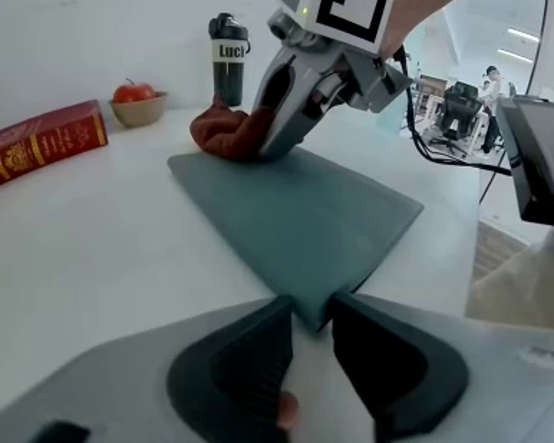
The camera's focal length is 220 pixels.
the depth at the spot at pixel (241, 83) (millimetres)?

465

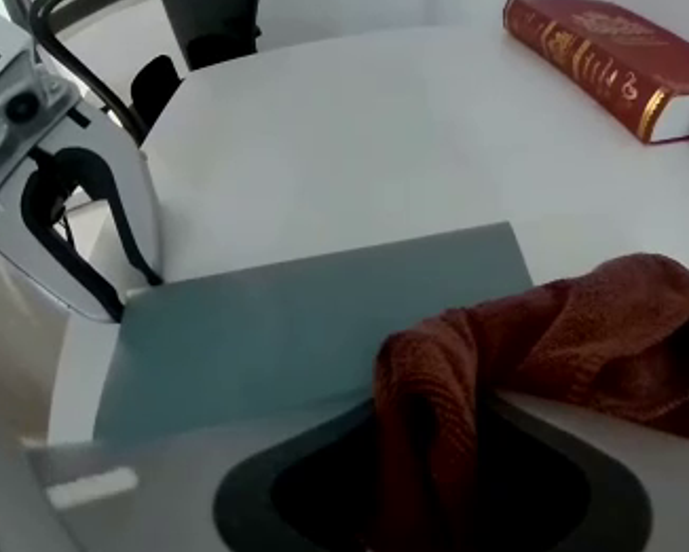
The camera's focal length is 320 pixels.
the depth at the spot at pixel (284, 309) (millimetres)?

156

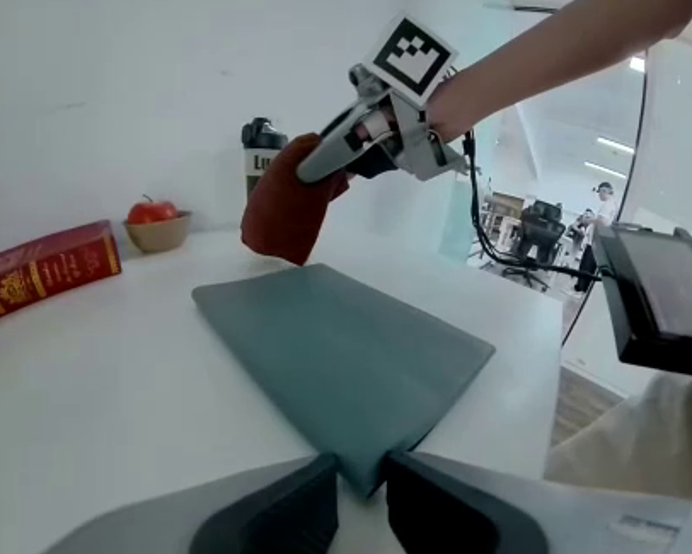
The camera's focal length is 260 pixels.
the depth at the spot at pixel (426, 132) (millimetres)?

237

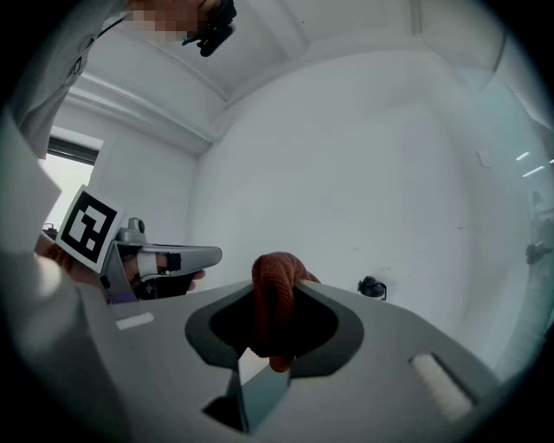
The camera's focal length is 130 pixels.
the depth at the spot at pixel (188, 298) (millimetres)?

59

